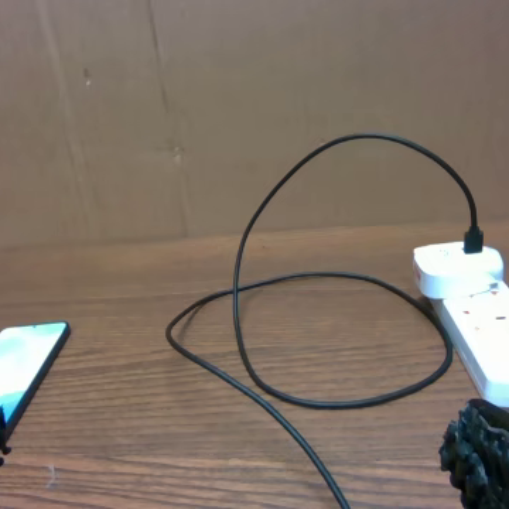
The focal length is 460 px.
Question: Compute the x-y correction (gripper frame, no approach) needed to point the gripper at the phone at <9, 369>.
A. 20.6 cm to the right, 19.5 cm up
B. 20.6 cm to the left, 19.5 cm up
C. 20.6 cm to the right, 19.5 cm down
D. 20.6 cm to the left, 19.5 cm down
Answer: D

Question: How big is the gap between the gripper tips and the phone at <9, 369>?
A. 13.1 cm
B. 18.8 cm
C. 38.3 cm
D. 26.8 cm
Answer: C

